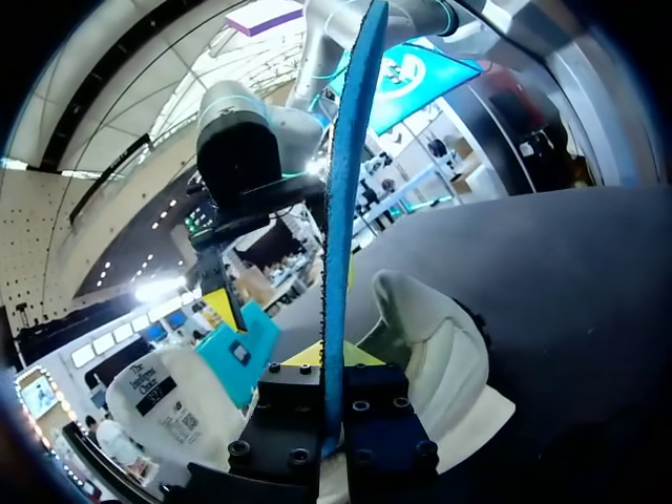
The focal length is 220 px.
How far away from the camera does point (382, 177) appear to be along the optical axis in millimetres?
4449

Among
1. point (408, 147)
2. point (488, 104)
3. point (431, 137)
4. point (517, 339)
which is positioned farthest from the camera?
point (408, 147)

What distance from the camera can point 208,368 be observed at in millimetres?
115

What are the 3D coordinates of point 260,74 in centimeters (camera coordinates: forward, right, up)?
(402.1, -186.9, 471.1)

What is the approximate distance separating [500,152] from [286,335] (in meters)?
1.941

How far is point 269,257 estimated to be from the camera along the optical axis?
535.2cm

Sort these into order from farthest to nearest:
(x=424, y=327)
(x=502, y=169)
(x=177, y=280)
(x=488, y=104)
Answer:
(x=177, y=280) → (x=502, y=169) → (x=488, y=104) → (x=424, y=327)

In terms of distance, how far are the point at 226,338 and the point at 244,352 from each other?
53 millimetres

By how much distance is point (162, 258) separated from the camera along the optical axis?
556.5 centimetres

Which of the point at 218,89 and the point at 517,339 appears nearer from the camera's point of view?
the point at 517,339

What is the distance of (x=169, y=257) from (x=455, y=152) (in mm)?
7611

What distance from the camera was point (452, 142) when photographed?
252.8cm

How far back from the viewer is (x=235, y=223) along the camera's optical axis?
0.600ft

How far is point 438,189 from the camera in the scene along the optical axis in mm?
3542

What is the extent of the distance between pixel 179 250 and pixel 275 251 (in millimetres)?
3375

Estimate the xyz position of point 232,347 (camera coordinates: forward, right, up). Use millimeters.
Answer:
(424, -222, -196)

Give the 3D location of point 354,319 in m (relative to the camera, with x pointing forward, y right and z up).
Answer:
(0.400, 0.038, -0.115)

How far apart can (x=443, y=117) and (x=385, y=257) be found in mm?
3072

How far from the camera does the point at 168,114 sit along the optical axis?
3661mm

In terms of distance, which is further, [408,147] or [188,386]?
[408,147]

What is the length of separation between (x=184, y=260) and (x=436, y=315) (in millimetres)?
7411

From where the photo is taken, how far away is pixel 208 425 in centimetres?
9.6

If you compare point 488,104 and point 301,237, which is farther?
point 301,237
